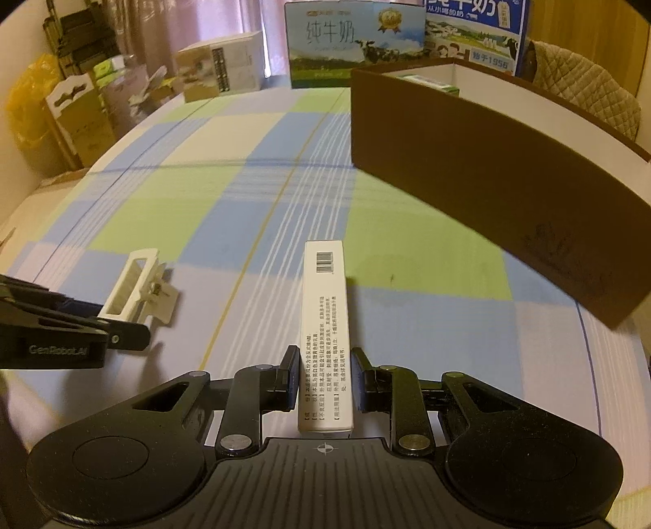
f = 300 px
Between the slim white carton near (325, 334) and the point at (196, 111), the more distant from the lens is the point at (196, 111).
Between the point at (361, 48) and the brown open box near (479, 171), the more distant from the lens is the point at (361, 48).
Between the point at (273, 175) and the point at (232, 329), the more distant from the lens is the point at (273, 175).
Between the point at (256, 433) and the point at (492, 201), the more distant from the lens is the point at (492, 201).
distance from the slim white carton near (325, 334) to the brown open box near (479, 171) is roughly 192 millimetres
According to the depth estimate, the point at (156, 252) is 215 millimetres from the camera.
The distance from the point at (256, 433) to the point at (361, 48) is 649 millimetres.
